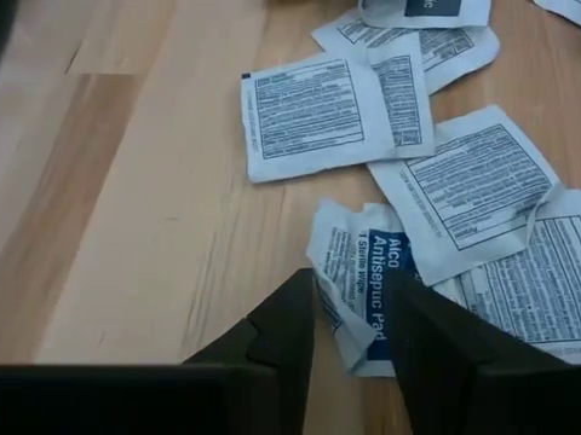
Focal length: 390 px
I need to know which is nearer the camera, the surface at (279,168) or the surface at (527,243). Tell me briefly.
It looks like the surface at (527,243) is nearer.
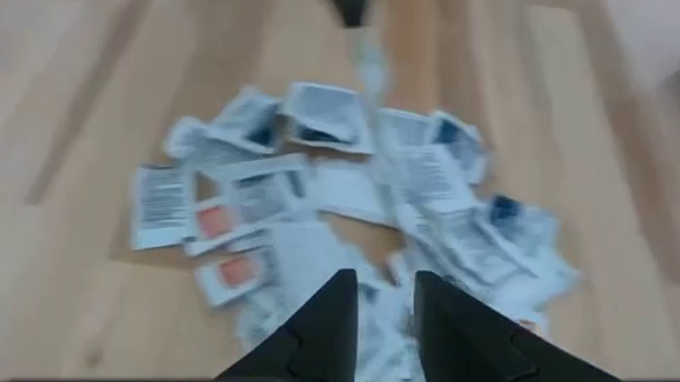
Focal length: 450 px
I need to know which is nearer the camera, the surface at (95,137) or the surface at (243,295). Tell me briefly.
It looks like the surface at (243,295) is nearer.
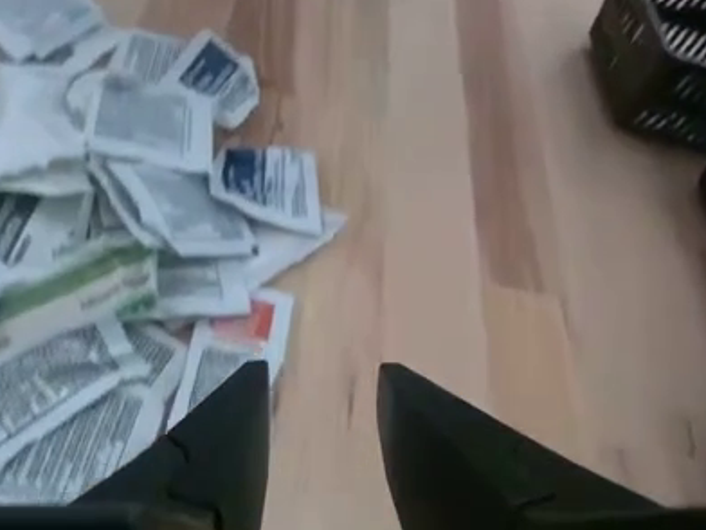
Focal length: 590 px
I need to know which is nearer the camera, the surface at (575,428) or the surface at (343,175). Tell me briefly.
It looks like the surface at (575,428) is nearer.
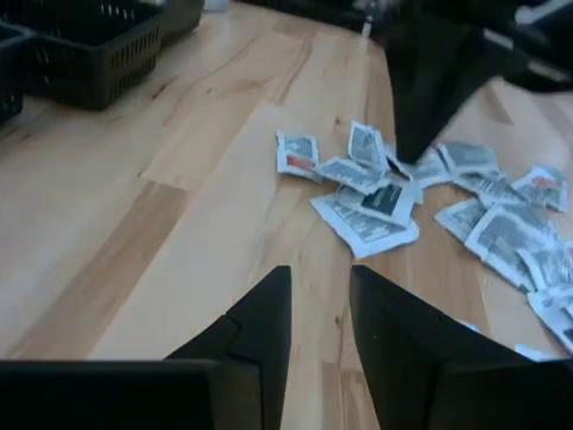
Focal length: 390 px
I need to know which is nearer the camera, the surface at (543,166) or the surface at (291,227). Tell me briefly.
It looks like the surface at (291,227) is nearer.
